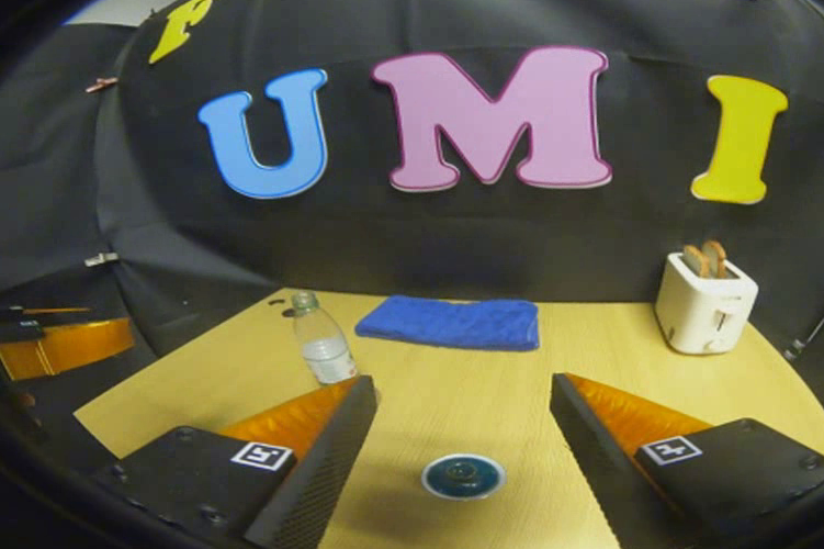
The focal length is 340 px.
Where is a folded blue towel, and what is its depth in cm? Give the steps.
Position in the image: (449, 321)
Edge pixels: (360, 321), (538, 326)
Size in pixels = sqrt((538 - 360)^2 + (326 - 321)^2) = 178 px
Real size: about 35.7 cm
Depth = focal length * real size / size in pixels = 340 * 35.7 / 178 = 68.2 cm
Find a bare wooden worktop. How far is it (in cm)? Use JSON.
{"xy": [466, 402], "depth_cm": 46.0}
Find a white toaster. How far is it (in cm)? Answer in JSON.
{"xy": [704, 305], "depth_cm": 41.4}
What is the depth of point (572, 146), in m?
0.458
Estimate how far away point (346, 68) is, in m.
0.410
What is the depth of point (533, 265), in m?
0.622
